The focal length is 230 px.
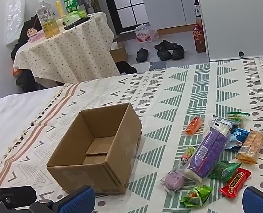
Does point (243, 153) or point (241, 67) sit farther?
point (241, 67)

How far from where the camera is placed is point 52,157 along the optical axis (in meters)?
0.475

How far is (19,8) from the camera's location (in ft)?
5.897

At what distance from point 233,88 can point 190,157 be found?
0.318m

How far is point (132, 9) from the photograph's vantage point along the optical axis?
3.427 meters

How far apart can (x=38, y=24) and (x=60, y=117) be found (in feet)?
3.233

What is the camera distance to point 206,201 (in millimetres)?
371

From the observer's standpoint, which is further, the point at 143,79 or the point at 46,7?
the point at 46,7

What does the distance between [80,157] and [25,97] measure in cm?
82.9

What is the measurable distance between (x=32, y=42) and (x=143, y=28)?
1.812 meters

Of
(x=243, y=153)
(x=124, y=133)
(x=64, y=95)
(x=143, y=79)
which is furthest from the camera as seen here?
(x=64, y=95)

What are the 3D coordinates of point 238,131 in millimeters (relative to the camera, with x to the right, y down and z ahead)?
(229, 51, 456)

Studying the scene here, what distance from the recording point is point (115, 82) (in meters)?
0.965

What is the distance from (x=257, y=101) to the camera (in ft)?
1.821

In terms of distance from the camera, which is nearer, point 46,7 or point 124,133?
point 124,133

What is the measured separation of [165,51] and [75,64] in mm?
1202

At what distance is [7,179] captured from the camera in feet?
2.070

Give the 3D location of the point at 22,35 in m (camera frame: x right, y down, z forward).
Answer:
(-0.948, -0.622, 1.766)

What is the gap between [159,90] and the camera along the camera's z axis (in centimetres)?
78.7

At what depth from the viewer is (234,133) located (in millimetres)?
450

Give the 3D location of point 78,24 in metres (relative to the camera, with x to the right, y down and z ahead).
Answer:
(-0.292, -0.439, 1.157)

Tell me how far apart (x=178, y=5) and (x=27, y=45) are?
2.072 meters

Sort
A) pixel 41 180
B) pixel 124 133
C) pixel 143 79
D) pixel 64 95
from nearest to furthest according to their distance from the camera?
1. pixel 124 133
2. pixel 41 180
3. pixel 143 79
4. pixel 64 95
